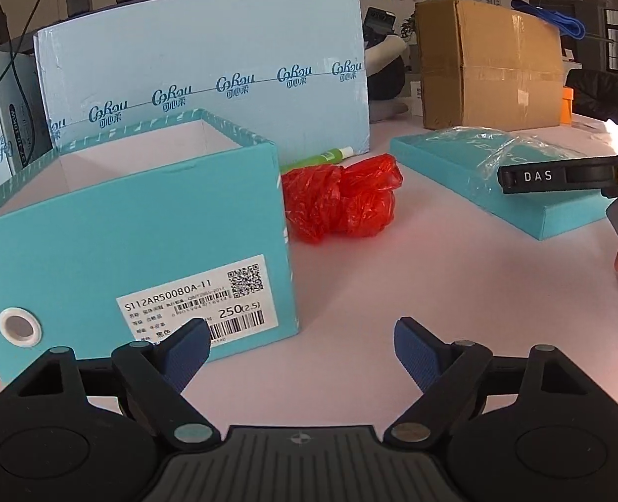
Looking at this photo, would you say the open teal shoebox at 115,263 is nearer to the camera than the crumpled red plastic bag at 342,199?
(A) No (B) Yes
(B) Yes
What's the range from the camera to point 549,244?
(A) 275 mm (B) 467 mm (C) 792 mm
(A) 275 mm
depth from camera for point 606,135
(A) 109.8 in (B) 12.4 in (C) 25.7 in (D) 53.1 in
(C) 25.7 in
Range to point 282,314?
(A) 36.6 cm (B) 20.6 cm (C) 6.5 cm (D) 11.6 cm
(B) 20.6 cm
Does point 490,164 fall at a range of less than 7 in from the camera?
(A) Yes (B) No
(B) No
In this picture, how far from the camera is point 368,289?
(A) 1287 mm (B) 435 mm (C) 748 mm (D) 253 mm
(D) 253 mm
